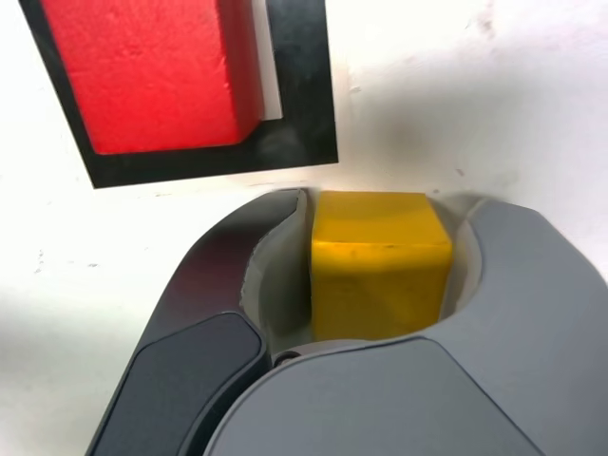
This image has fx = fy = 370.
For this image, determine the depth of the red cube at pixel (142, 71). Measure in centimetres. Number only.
8.7
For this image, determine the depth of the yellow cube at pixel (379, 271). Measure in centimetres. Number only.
10.7
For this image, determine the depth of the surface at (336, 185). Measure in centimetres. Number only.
13.9
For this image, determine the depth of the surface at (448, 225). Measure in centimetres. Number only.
14.3
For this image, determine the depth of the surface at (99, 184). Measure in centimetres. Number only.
14.5
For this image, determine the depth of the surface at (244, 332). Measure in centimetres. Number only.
7.2
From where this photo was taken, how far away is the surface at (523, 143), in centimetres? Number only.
12.7
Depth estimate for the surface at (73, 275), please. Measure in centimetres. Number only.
16.7
